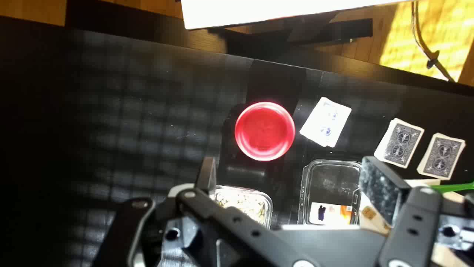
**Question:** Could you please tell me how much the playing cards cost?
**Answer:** I'm sorry, but the price of the cards can't be told from this photo.

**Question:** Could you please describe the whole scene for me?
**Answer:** A dark tabletop holds a round red dish, some playing cards and a couple of clear or foil-like containers, with bright sunlight falling from the right. Black gripper parts cover much of the bottom of the view. Beyond the table's far edge, a wooden floor and a white object are visible.

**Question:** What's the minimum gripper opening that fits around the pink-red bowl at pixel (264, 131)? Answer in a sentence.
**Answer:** The width across the pink-red bowl at pixel (264, 131) works out to 128 millimetres.

